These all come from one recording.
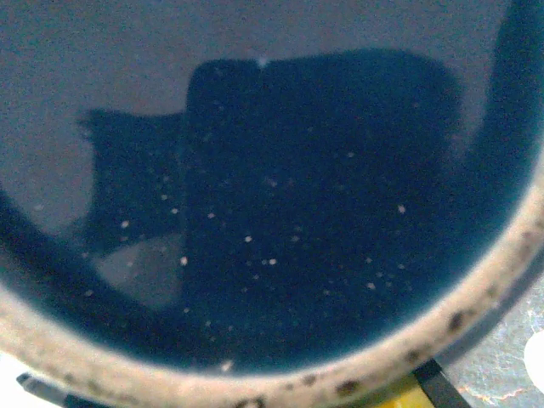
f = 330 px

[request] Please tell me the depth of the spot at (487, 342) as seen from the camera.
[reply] Roughly 462 mm.
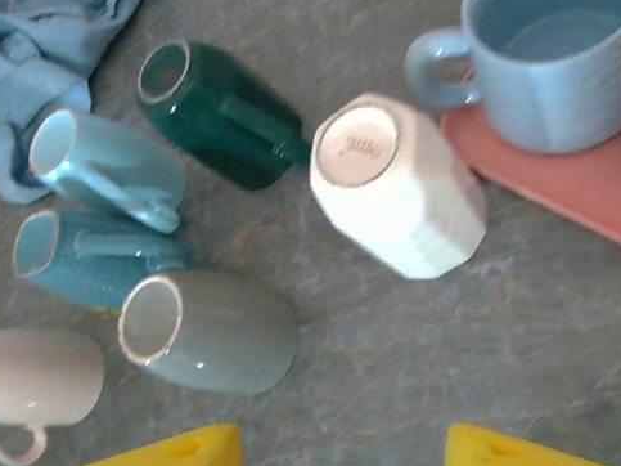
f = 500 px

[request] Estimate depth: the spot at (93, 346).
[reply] Roughly 462 mm.
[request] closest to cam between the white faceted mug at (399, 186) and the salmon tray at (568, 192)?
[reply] The white faceted mug.
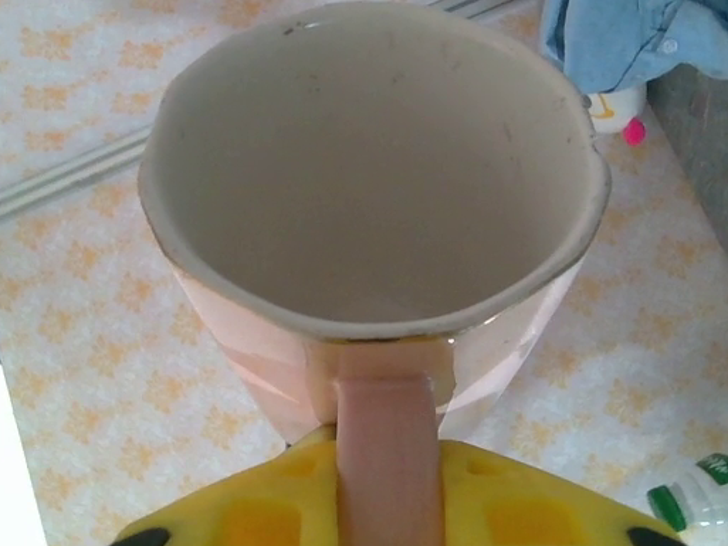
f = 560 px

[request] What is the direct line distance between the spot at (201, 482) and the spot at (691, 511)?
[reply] Roughly 564 mm.
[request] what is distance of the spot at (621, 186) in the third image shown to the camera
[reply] Roughly 677 mm.
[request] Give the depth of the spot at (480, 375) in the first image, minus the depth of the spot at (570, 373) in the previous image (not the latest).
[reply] 200 mm.
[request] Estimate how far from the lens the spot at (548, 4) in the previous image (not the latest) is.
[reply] Roughly 298 mm.
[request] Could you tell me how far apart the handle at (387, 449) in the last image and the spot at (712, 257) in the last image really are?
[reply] Roughly 707 mm.
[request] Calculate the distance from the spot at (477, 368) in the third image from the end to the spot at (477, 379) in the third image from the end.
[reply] Roughly 15 mm.
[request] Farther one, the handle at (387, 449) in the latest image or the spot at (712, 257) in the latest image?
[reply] The spot at (712, 257) in the latest image.
